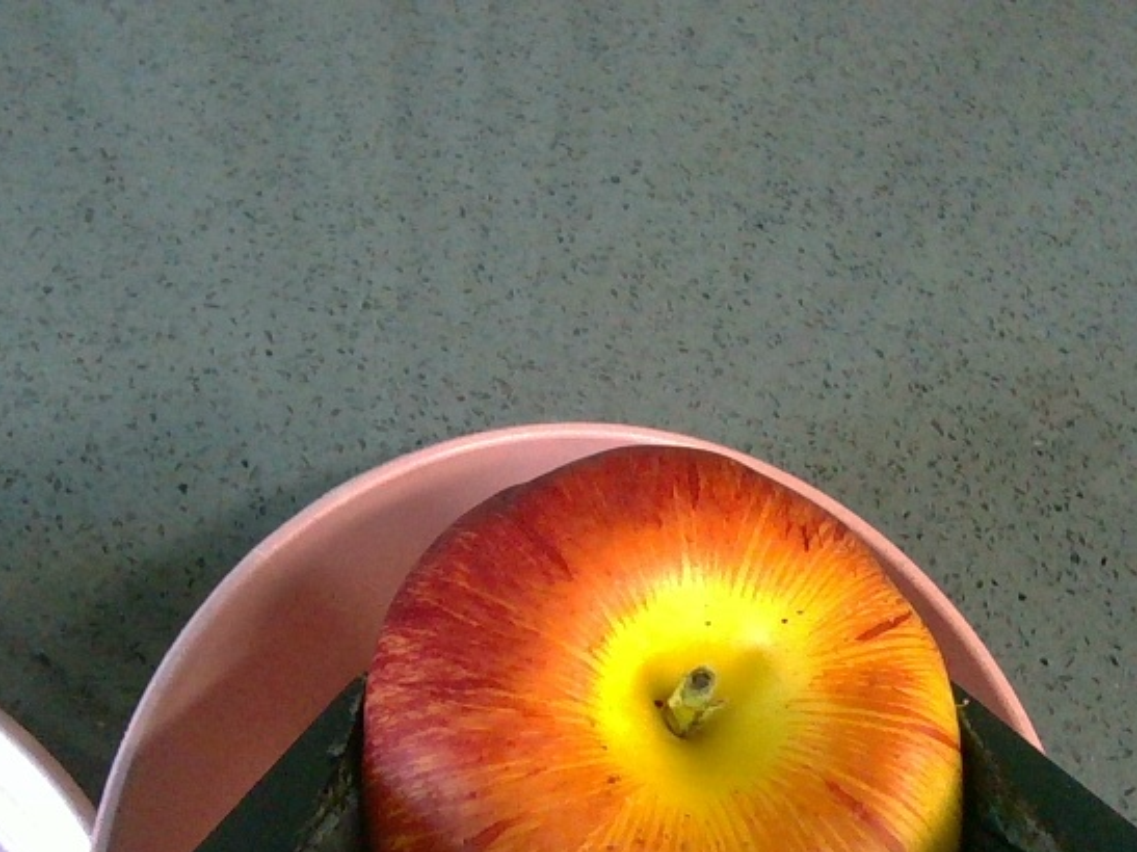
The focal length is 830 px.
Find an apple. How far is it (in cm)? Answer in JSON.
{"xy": [664, 749], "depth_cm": 8.0}
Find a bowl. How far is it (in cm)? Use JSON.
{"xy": [279, 634], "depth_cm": 12.2}
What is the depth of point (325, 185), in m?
0.237
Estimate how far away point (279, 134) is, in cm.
24.5
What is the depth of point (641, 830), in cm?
7.5
